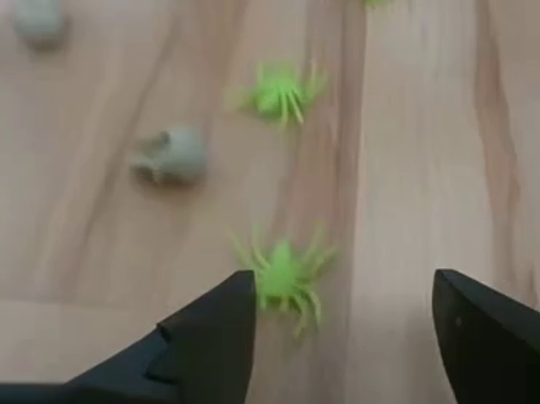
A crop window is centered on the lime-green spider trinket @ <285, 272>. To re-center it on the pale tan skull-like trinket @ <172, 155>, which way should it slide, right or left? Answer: left
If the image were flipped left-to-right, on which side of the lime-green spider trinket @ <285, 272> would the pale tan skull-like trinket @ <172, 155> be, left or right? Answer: right
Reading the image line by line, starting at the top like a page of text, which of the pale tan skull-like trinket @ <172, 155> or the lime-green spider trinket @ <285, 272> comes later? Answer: the lime-green spider trinket
